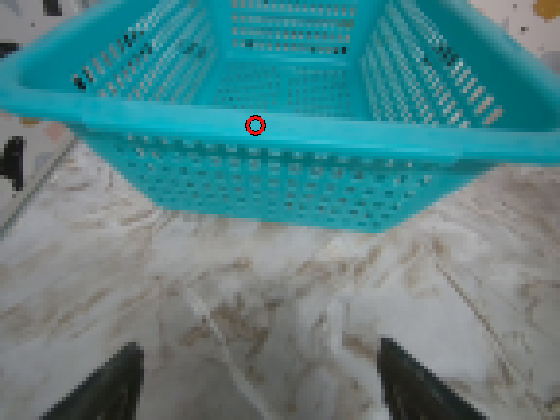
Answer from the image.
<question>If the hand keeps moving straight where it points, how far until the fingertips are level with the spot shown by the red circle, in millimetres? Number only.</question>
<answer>27</answer>
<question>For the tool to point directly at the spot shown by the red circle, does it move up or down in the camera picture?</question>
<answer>up</answer>
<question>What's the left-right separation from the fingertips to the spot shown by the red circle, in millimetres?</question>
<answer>left: 2</answer>
